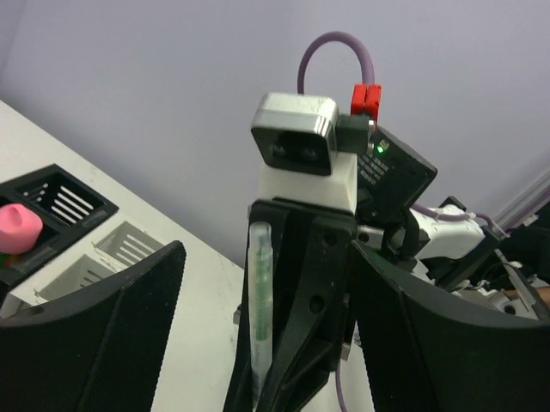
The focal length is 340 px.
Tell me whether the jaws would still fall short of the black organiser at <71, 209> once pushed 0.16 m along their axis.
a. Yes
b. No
a. Yes
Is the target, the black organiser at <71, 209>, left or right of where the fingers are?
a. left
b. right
a. left
